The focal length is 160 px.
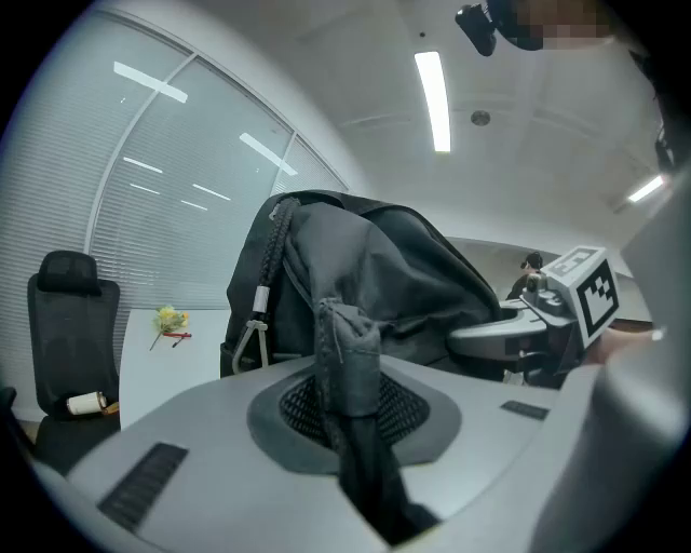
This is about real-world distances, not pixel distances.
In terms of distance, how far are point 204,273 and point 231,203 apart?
50.2 cm

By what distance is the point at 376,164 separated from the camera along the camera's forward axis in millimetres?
2756

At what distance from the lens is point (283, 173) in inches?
48.46

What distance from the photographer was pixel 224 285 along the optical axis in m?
0.988

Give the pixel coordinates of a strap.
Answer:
(259, 313)

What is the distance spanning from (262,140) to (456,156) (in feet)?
9.241

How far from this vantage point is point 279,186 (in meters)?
1.227

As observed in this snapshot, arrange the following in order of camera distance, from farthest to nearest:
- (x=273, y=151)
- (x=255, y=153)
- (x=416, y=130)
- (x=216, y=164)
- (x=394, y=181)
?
(x=394, y=181) → (x=416, y=130) → (x=273, y=151) → (x=255, y=153) → (x=216, y=164)

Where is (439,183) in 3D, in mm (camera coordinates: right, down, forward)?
(1704, -1693, 2516)

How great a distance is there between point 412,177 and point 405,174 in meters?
0.177

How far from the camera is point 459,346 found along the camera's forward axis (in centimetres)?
13.8

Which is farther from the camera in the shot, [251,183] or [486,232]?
[486,232]

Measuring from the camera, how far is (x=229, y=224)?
94.4 cm

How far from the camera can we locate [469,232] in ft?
7.407

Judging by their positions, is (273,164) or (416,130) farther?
(416,130)

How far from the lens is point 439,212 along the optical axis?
8.220 feet

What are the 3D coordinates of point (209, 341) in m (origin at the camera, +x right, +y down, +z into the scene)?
(-0.666, 0.325, 0.622)

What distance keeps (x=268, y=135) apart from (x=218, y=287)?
1.241 meters
